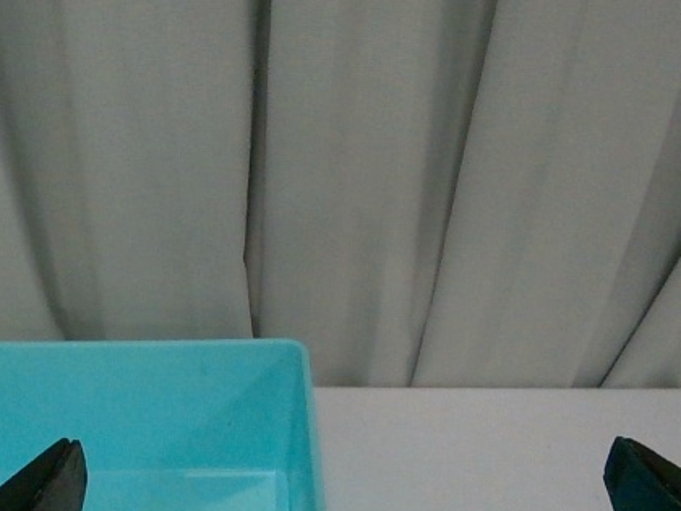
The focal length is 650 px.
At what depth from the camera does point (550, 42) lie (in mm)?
381

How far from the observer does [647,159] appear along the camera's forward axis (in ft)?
1.400

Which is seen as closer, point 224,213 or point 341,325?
point 224,213

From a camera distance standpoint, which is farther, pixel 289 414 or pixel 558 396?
pixel 558 396

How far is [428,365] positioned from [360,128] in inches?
7.99

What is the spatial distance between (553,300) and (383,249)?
0.132m

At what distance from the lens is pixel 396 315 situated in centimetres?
48.4

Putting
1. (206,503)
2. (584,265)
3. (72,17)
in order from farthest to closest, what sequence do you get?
(584,265) → (206,503) → (72,17)

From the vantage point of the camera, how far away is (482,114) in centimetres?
40.1

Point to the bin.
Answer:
[107,398]

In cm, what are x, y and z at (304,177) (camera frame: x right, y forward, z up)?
(-2.4, 41.6, 4.9)

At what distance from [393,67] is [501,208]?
0.117 m

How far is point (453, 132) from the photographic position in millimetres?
423

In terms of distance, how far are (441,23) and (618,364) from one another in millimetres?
307

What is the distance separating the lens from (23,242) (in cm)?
41.3

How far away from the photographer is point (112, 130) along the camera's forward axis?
15.11 inches

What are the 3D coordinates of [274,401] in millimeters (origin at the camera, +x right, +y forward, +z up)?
(-41, 400, -92)

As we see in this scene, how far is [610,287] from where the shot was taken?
481 mm
